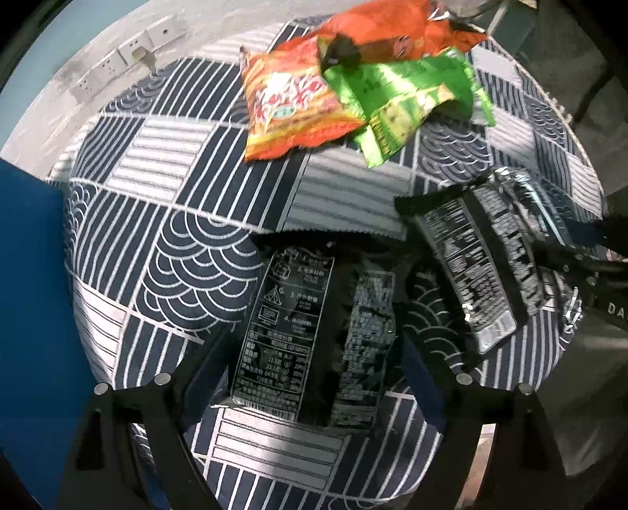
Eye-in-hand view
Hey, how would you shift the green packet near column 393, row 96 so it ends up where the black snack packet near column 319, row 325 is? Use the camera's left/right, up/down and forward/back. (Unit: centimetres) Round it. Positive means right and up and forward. (-5, -13, -2)
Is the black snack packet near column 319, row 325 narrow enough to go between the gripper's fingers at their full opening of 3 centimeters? no
